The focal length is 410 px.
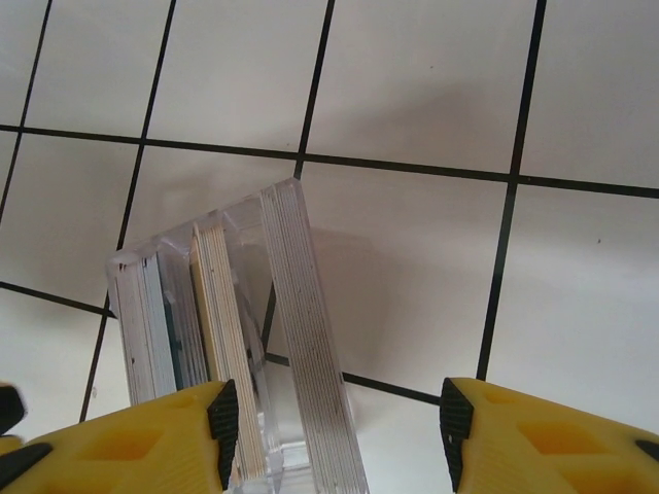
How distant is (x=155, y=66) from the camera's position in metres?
0.237

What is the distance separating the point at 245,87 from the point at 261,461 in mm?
180

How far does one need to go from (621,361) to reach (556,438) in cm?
11.5

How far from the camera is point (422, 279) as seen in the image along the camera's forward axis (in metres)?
0.181

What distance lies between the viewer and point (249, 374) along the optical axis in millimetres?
138

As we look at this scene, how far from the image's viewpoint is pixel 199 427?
0.071 meters

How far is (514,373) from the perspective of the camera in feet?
0.548

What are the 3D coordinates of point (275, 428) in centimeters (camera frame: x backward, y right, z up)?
(-19.0, -2.5, -8.3)

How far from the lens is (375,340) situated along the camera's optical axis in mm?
185

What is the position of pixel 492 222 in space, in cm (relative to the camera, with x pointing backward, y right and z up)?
(-17.6, 7.1, 1.2)

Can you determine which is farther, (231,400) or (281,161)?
(281,161)

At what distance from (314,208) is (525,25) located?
0.413ft

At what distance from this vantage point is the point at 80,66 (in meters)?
0.254

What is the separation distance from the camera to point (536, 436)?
70 millimetres

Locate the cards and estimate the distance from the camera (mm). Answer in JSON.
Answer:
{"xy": [309, 340], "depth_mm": 121}

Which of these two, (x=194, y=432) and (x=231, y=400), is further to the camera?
(x=231, y=400)

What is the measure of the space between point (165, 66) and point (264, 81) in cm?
6.6

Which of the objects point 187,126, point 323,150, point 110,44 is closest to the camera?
point 323,150
